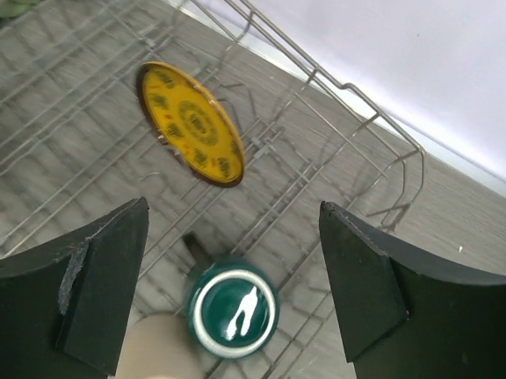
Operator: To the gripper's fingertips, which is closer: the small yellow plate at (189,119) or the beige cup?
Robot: the beige cup
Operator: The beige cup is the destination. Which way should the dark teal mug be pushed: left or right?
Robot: left
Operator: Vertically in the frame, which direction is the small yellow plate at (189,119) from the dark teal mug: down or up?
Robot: up
